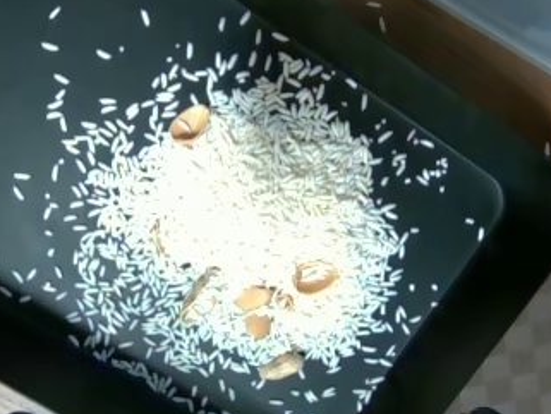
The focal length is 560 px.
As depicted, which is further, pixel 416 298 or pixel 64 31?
pixel 416 298

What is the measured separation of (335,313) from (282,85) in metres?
0.103

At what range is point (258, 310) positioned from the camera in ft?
0.817

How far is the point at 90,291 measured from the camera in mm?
244

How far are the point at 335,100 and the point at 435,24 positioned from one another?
0.052m

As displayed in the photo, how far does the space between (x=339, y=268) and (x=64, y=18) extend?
0.157 metres

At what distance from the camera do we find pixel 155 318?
9.76 inches

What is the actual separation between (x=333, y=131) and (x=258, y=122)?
3.2 cm

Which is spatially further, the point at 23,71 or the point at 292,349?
the point at 292,349

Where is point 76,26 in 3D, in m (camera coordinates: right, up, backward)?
(-0.082, 0.074, -0.230)

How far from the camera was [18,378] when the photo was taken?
0.212 meters

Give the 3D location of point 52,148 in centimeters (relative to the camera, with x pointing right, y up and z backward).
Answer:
(-9.5, 2.5, -23.5)

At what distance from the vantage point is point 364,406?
26.2 centimetres

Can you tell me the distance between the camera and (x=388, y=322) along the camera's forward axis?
256mm

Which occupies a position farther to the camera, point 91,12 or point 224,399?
point 224,399

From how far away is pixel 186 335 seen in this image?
25.0 centimetres

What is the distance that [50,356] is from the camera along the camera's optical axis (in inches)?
9.42

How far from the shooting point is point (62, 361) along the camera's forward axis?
241 millimetres

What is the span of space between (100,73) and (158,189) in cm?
5.4

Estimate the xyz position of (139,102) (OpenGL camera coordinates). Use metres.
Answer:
(-0.057, 0.044, -0.235)

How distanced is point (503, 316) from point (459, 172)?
0.064 meters
